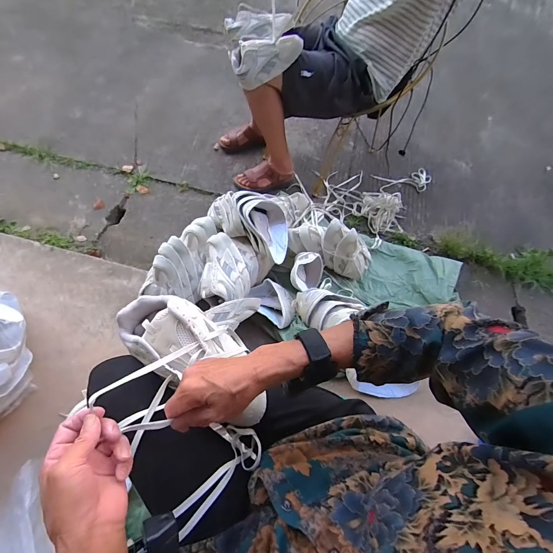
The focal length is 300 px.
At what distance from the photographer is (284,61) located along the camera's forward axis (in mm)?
865

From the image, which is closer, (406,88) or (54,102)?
(406,88)

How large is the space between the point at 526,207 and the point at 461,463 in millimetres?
819

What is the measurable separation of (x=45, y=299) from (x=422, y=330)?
0.982 m

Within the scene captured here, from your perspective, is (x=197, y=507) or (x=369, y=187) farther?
(x=369, y=187)

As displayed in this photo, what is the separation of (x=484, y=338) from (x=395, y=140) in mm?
985

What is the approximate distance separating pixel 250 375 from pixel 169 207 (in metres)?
0.954

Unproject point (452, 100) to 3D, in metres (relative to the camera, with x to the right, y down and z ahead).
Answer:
(0.636, -0.634, 1.190)

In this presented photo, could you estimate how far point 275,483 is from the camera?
12.38 inches

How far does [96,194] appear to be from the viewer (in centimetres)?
107.5

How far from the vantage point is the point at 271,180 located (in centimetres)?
110.6

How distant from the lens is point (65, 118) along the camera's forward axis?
4.197ft

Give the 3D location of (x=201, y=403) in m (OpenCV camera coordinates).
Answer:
(-0.075, 0.126, 0.277)

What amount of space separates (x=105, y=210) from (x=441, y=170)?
1146 mm

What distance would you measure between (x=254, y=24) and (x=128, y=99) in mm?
825

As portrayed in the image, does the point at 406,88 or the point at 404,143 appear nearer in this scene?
the point at 406,88

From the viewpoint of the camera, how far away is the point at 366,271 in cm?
93.1

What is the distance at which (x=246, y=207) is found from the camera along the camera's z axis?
836 mm

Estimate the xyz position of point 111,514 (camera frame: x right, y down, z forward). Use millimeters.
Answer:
(-138, 199, 222)

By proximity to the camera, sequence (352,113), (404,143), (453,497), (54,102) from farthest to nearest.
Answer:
1. (54,102)
2. (404,143)
3. (352,113)
4. (453,497)

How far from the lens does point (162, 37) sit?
1577 mm

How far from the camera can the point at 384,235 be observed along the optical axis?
3.189ft

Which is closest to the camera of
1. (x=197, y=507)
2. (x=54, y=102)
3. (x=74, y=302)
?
(x=197, y=507)
